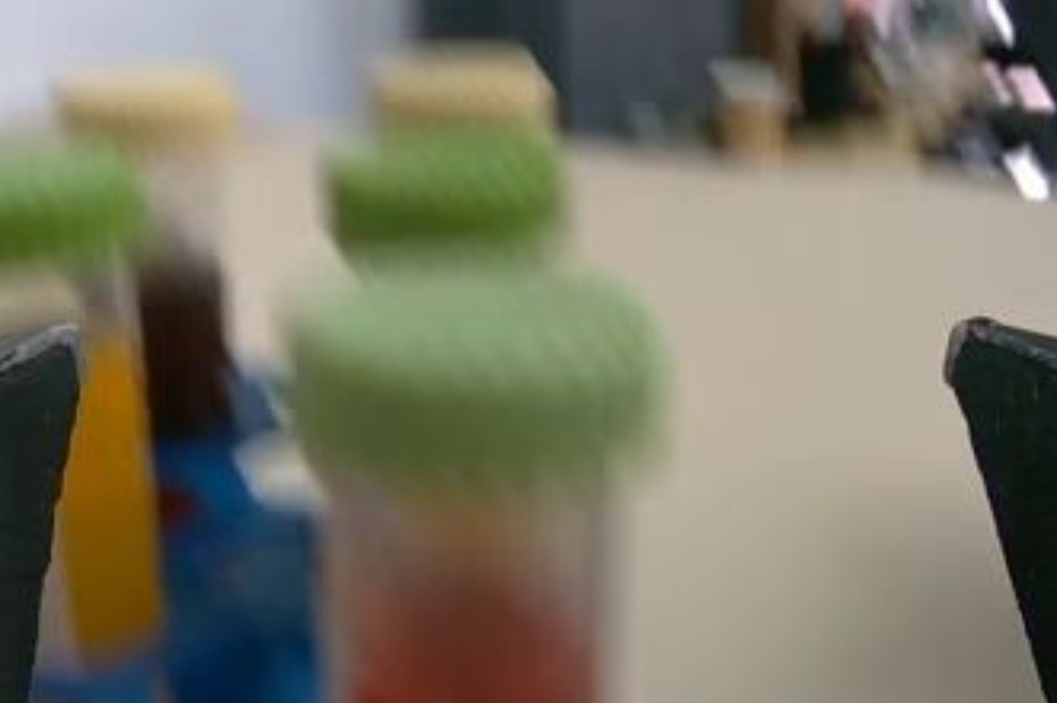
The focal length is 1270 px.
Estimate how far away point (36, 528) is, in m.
0.092
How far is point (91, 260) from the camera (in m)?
0.173
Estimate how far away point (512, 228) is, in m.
0.167
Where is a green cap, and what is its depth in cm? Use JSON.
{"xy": [439, 381], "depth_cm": 10.4}
